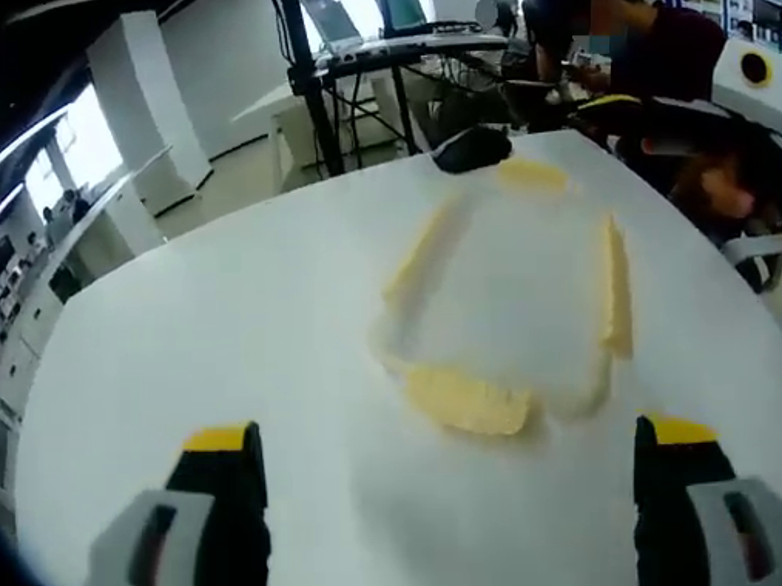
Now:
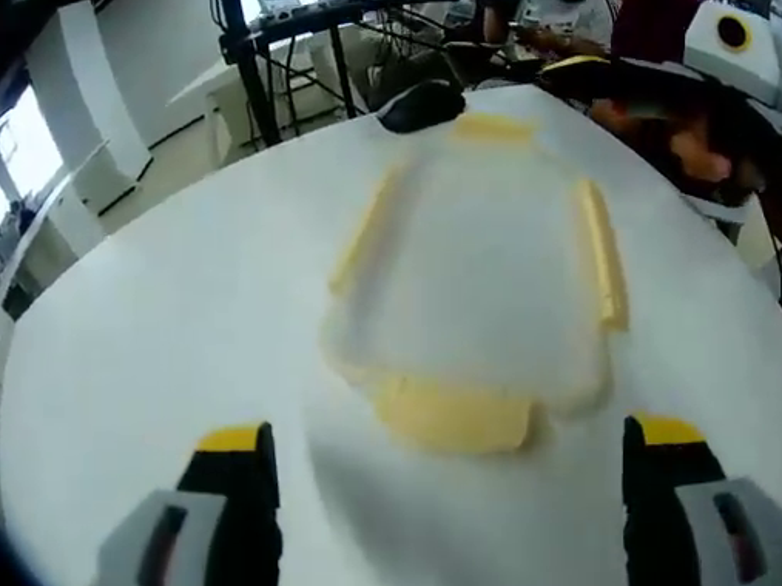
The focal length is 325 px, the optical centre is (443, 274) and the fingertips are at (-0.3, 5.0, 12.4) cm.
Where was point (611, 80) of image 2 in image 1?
[643, 119]
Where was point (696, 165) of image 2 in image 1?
[724, 202]
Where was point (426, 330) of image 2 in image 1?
[459, 336]
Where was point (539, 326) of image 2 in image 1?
[551, 339]
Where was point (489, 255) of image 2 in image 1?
[518, 280]
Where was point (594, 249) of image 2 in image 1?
[606, 278]
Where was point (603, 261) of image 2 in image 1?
[612, 288]
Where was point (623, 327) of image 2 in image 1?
[626, 348]
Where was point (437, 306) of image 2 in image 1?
[471, 317]
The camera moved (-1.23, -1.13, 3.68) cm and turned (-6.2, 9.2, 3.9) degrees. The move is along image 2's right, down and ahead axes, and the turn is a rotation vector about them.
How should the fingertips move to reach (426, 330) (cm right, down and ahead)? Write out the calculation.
In image 1: (459, 336)
Lens distortion: small
With the camera's turn undone = (459, 336) rotated by (6.2, -9.2, -3.9) degrees = (410, 301)
Parallax in y = 301 - 330 = -29 px
Pixels from centre = 301 - 274 = 27 px
Depth = (focal length · move down - pixels from centre · move ahead) / parallax = (325 · (-1.13) - 27 · 3.68) / (-29) = (-367.25 - 99.36) / (-29) = -466.61 / (-29) = 16.1 cm
Right of the camera = (x - centre x) · depth / focal length = (426 - 443) · 16.1 / 325 = -0.8 cm
Down from the camera = (y - centre y) · depth / focal length = (330 - 274) · 16.1 / 325 = 2.8 cm
Offset = (right, down, depth) - fingertips = (-0.8, 2.8, 16.1) - (-0.3, 5.0, 12.4) = (-0.5, -2.2, 3.7) cm
Between the fingers? no
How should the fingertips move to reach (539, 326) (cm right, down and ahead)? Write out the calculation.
In image 1: (551, 339)
Lens distortion: too large to triangulate
Depth ≈ 16.3 cm
Right of the camera ≈ 5.0 cm
Down from the camera ≈ 2.7 cm
Offset = (right, down, depth) - fingertips = (5.0, 2.7, 16.3) - (-0.3, 5.0, 12.4) = (5.3, -2.3, 3.9) cm
Between the fingers? no
